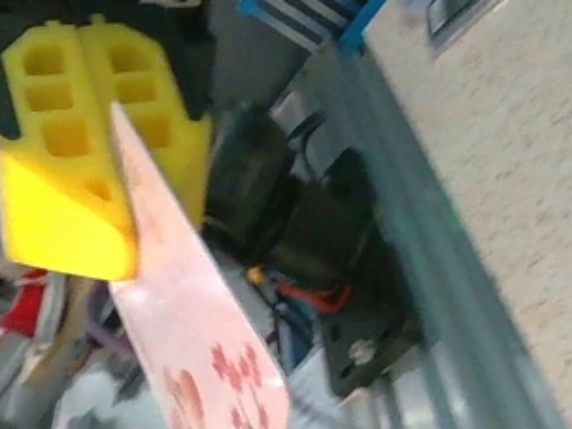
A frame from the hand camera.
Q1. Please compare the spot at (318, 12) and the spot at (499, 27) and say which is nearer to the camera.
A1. The spot at (499, 27)

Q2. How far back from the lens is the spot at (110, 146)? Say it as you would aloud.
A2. Sixteen centimetres

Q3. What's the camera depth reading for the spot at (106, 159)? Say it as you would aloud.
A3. Sixteen centimetres

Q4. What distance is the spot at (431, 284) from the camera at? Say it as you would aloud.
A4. Forty-two centimetres

